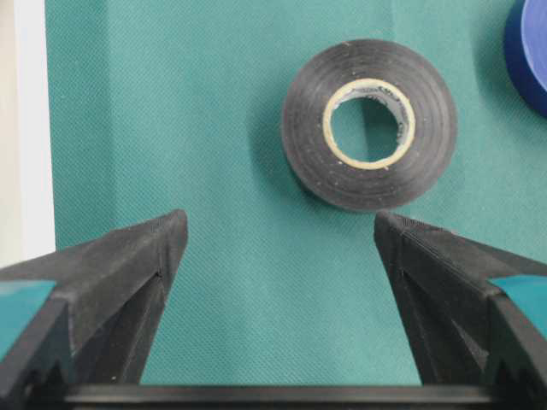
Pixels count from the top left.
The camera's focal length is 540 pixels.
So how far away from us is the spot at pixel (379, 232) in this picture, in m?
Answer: 0.161
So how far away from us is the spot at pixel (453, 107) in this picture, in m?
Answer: 0.214
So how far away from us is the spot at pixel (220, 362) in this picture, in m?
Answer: 0.223
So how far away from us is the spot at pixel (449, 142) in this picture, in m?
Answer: 0.213
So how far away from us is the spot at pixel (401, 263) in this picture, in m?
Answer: 0.142
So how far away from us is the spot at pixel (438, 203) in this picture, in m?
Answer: 0.228
